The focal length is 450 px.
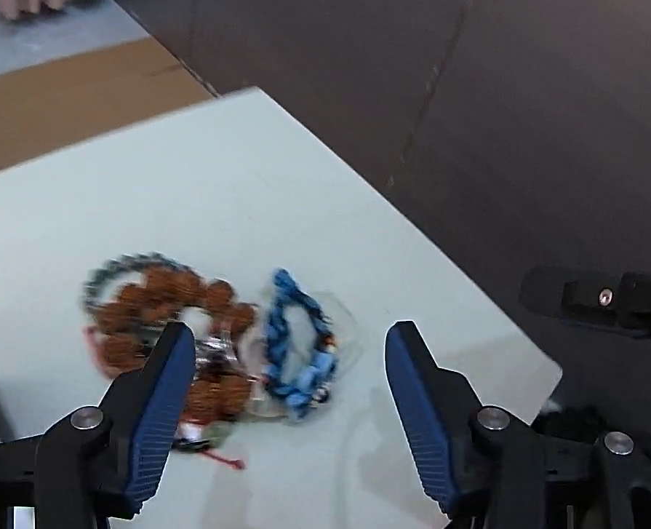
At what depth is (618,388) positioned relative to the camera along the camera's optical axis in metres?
0.61

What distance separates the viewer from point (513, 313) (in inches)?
28.49

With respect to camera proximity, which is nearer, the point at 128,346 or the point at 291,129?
the point at 128,346

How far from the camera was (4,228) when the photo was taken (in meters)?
0.24

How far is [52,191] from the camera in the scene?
27.5cm

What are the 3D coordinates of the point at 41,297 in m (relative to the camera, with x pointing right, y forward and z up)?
(-0.167, 0.229, -0.024)

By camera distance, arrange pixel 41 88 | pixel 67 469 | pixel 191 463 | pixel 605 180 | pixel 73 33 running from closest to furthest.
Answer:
pixel 67 469, pixel 191 463, pixel 605 180, pixel 41 88, pixel 73 33

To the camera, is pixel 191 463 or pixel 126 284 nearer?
pixel 191 463

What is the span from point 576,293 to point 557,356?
63.7cm

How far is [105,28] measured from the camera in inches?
49.22

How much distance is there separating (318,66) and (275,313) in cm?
70.3

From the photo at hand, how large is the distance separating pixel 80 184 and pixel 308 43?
2.152ft

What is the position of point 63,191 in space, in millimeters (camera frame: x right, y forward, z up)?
(-186, 278, 49)

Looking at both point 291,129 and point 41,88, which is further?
point 41,88

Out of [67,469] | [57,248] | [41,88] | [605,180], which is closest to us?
[67,469]

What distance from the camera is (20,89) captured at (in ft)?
3.15

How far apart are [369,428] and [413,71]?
0.60 meters

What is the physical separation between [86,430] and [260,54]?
0.99 metres

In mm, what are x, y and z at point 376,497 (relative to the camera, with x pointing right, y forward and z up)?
(29, 214, -123)

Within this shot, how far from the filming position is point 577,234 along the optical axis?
0.58m

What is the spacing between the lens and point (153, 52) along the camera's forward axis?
3.957ft

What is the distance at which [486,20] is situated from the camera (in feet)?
1.76

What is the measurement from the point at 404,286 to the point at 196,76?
3.595 ft
